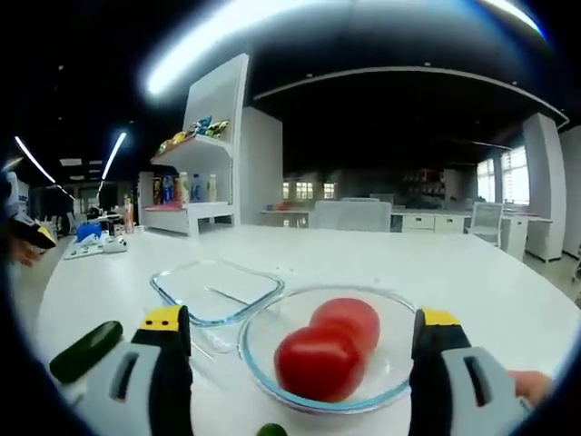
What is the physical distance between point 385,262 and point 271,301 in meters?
0.382

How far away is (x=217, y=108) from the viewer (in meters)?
1.160

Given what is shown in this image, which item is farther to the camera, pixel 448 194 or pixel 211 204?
pixel 448 194

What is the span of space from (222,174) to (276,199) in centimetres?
251.5

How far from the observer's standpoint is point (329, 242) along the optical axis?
0.723 metres

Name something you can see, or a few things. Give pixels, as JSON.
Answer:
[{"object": "round glass bowl", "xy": [264, 331]}]

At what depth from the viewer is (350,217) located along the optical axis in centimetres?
104.7

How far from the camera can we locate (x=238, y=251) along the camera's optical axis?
631 millimetres

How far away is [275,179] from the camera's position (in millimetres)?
3659

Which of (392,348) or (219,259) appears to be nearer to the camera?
(392,348)

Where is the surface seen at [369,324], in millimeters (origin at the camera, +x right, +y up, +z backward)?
(62, -96, -146)

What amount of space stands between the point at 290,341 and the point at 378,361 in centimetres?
11.6

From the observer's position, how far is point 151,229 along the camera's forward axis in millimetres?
1125

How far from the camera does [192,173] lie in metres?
1.231

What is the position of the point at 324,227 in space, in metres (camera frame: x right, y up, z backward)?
(0.145, -0.052, -1.135)

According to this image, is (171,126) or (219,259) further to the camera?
(171,126)

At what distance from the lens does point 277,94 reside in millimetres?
2925

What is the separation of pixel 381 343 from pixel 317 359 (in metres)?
0.096
